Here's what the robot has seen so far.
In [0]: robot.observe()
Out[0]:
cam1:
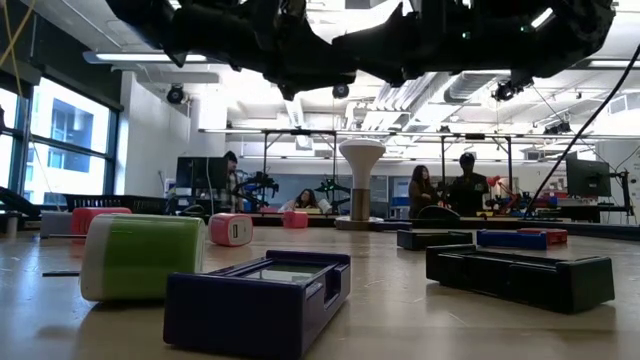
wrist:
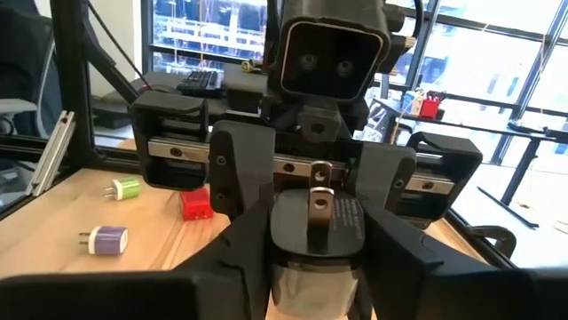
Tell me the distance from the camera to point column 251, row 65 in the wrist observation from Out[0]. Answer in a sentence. The depth at point column 251, row 65 in the wrist observation from Out[0] is 111.4 centimetres.
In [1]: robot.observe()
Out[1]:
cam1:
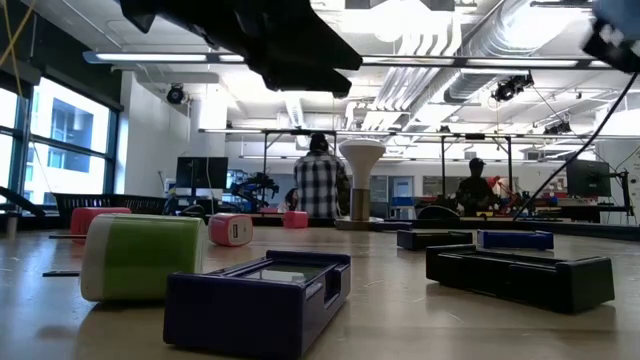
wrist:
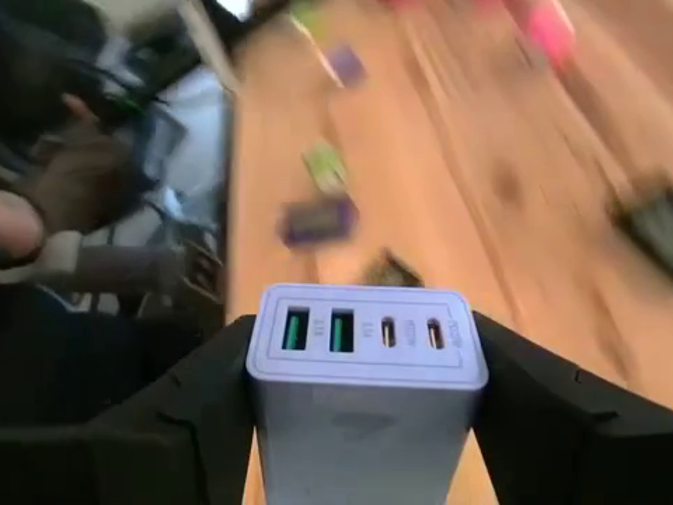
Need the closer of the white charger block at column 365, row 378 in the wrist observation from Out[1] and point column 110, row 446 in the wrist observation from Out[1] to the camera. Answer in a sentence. When the white charger block at column 365, row 378 in the wrist observation from Out[1] and point column 110, row 446 in the wrist observation from Out[1] are compared by distance to the camera, the closer is point column 110, row 446 in the wrist observation from Out[1].
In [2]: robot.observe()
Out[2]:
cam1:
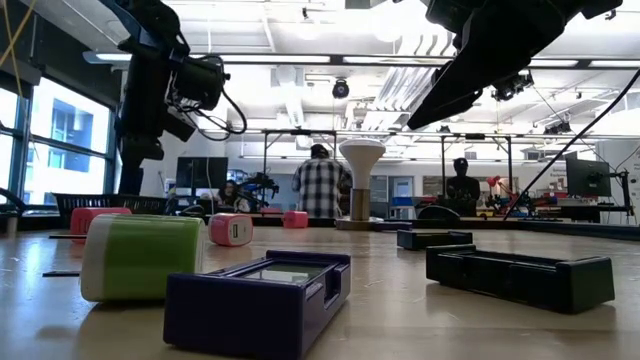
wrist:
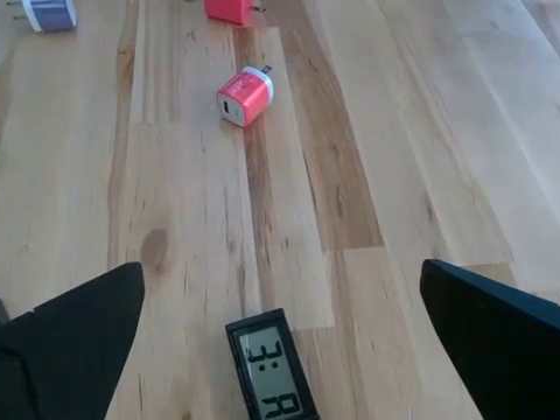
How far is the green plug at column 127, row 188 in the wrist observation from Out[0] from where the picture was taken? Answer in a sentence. The image puts the green plug at column 127, row 188 in the wrist observation from Out[0] at a depth of 47.2 centimetres.
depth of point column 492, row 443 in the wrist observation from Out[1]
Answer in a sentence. The estimated depth of point column 492, row 443 in the wrist observation from Out[1] from the camera is 8.7 centimetres.
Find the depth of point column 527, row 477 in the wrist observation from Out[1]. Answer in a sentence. The distance from the camera to point column 527, row 477 in the wrist observation from Out[1] is 7.6 centimetres.
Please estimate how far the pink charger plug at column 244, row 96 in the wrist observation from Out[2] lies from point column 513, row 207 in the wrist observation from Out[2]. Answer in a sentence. The Euclidean distance from the pink charger plug at column 244, row 96 in the wrist observation from Out[2] to point column 513, row 207 in the wrist observation from Out[2] measures 21.4 centimetres.
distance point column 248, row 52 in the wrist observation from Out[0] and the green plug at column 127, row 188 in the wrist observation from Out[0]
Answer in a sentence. The distance from point column 248, row 52 in the wrist observation from Out[0] to the green plug at column 127, row 188 in the wrist observation from Out[0] is 313.7 centimetres.
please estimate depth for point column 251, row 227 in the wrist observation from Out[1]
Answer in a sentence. Point column 251, row 227 in the wrist observation from Out[1] is at a depth of 44.9 centimetres.
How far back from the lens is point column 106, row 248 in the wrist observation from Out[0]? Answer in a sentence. Looking through the camera, point column 106, row 248 in the wrist observation from Out[0] is about 34.9 centimetres away.
